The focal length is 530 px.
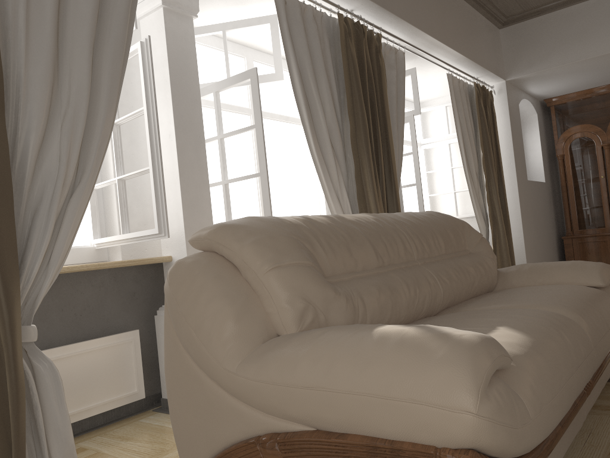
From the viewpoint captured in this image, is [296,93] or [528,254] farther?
[528,254]

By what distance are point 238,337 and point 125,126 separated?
6.15 ft

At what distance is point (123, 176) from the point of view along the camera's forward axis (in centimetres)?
252

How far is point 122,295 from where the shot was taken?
9.14ft

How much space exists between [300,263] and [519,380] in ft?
2.18

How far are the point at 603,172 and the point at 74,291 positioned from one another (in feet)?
20.1

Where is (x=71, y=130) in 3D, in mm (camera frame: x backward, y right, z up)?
(-1866, -826, 348)

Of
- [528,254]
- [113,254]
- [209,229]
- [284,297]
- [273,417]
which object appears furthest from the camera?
[528,254]

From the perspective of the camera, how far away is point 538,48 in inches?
213

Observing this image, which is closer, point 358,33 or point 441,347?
point 441,347

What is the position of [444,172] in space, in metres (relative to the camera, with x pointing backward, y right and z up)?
(-6.08, 1.61, 0.65)

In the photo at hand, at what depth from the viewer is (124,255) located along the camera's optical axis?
2.82 meters

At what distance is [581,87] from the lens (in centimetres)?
630

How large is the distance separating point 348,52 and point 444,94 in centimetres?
295

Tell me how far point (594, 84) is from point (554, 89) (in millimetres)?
482

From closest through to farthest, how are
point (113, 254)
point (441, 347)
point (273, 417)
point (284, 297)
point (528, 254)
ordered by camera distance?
1. point (441, 347)
2. point (273, 417)
3. point (284, 297)
4. point (113, 254)
5. point (528, 254)

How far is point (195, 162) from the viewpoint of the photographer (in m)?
2.80

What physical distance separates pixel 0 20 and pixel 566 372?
6.79 feet

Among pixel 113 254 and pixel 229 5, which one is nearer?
pixel 113 254

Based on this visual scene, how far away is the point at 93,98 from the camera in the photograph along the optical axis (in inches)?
79.3

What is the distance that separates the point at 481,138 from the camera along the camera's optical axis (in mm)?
5165

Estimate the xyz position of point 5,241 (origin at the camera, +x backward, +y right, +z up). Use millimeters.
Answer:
(-1608, -911, -39)

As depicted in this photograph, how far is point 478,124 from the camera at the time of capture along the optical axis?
17.5ft
